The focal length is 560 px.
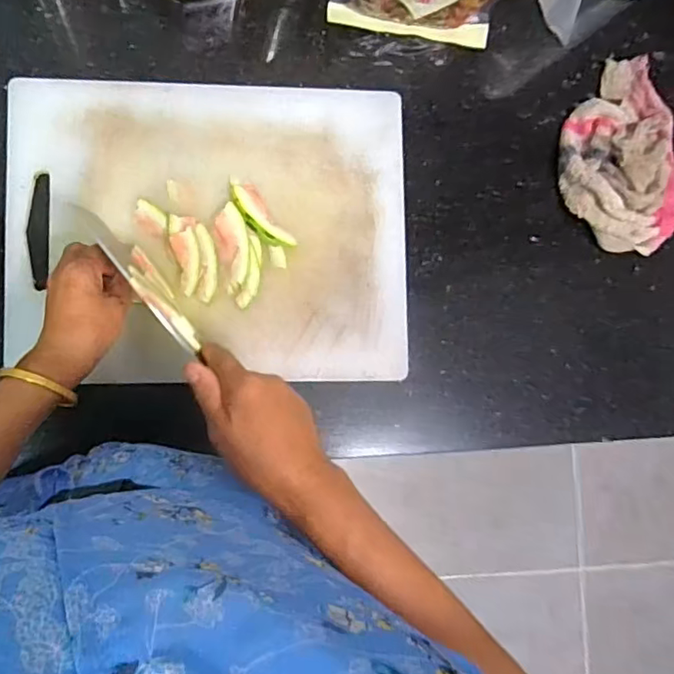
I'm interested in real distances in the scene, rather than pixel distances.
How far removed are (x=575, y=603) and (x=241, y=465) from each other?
1522mm

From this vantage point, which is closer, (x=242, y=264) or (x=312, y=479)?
(x=312, y=479)

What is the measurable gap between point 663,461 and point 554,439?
4.095 ft

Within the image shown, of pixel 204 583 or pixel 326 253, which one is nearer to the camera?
pixel 204 583

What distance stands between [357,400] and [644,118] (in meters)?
0.435

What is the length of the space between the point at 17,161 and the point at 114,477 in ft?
1.042

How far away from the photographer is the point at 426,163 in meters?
0.614

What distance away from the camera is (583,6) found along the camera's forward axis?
70.5 cm

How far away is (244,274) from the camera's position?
1.752 ft

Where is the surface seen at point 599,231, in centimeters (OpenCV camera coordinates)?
(26.2, -11.3, 65.1)

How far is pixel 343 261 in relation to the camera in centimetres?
57.4

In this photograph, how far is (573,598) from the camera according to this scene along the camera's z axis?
1.623 meters

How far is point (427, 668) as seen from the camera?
0.625ft

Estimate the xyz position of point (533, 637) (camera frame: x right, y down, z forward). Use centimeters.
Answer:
(49.6, 79.7, 168.8)

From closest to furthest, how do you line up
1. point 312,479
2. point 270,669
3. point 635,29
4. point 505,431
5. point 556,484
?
point 270,669, point 312,479, point 505,431, point 635,29, point 556,484

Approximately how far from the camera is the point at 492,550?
1.554 meters

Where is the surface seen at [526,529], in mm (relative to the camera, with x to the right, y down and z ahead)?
(443, 470, 1549)

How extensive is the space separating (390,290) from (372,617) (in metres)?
0.406

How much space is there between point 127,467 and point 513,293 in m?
0.436

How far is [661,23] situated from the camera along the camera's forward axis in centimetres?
78.0

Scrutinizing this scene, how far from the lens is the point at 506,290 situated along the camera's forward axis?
25.09 inches

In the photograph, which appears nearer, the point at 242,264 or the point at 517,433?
the point at 242,264

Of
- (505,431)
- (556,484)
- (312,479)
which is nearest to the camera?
(312,479)
